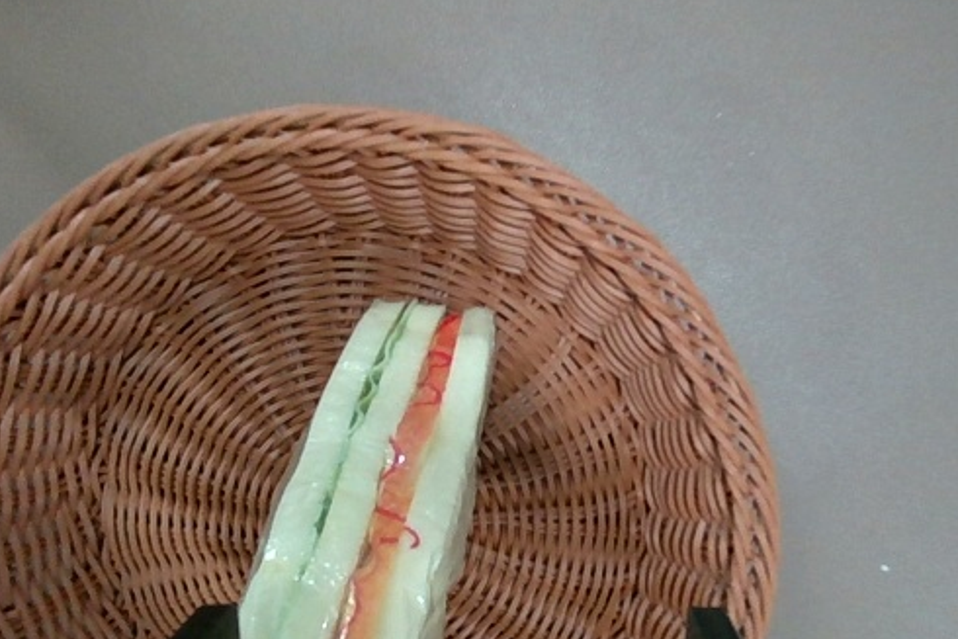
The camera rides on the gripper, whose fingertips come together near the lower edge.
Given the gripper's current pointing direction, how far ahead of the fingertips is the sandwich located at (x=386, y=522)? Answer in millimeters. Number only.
50
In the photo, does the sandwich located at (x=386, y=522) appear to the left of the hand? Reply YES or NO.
YES
